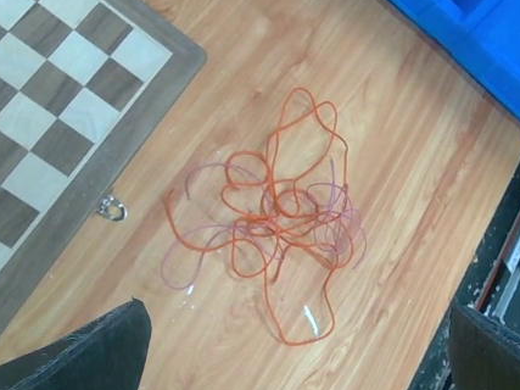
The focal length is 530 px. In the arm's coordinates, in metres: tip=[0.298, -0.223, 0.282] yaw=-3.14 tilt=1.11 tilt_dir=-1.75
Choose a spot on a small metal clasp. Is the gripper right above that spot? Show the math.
Small metal clasp: pixel (113, 211)
Where the gripper would land: (173, 337)
Error right in the picture ~ -0.051 m
Error up in the picture ~ 0.093 m
Picture right, in the arm's axes = (cos(yaw), sin(yaw)) = (cos(-3.14), sin(-3.14)) = (-1.000, -0.002)
Picture up, in the arm's axes = (-sin(yaw), cos(yaw)) = (0.002, -1.000)
Move = error right * picture right + error up * picture up = -0.051 * (-1.000, -0.002) + 0.093 * (0.002, -1.000) = (0.051, -0.093) m
Target = tip + move = (0.298, -0.223) + (0.051, -0.093) = (0.349, -0.316) m
Distance to move = sqrt(0.051**2 + (-0.093)**2) = 0.106 m
Lined up (within 0.02 m)? 0.106 >= 0.02, so no
